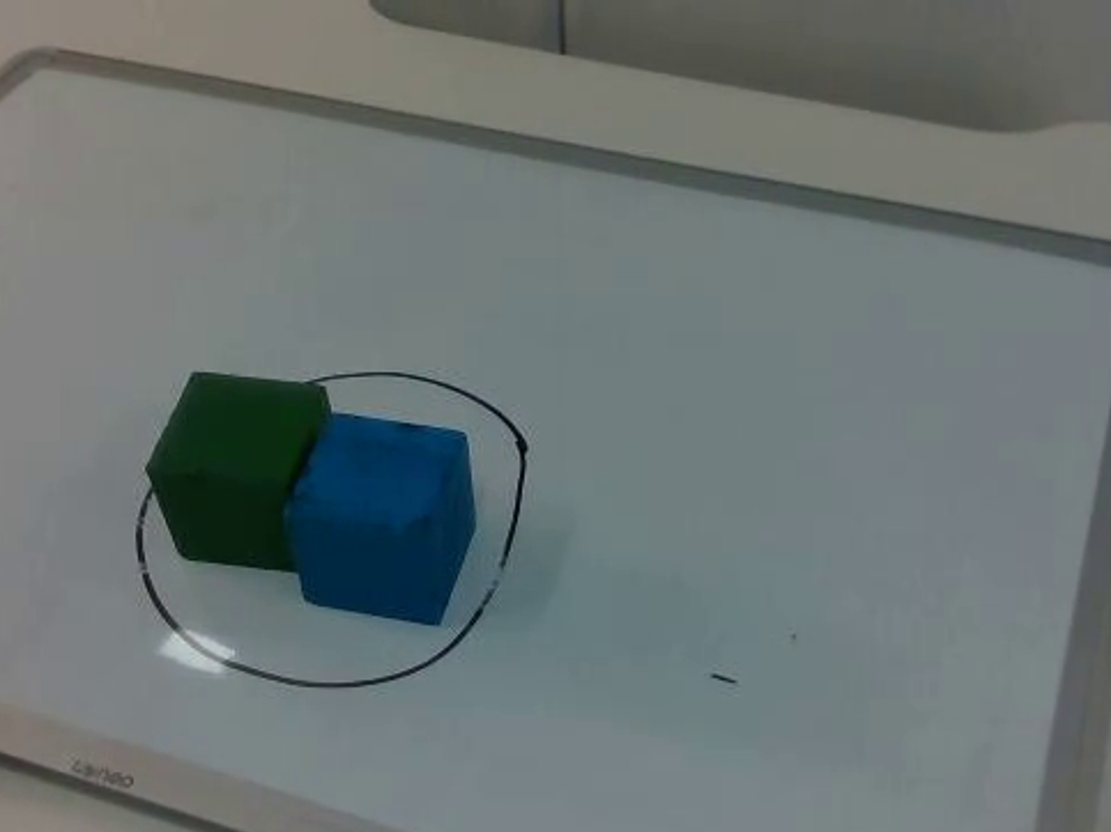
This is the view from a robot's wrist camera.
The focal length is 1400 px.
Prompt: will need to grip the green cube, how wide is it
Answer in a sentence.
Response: The real width of the green cube is roughly 0.052 metres.

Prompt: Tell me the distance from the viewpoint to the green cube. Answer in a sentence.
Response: The camera is separated from the green cube by 0.469 metres.

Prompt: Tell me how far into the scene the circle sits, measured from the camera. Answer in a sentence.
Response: The image puts the circle at a depth of 0.474 metres.

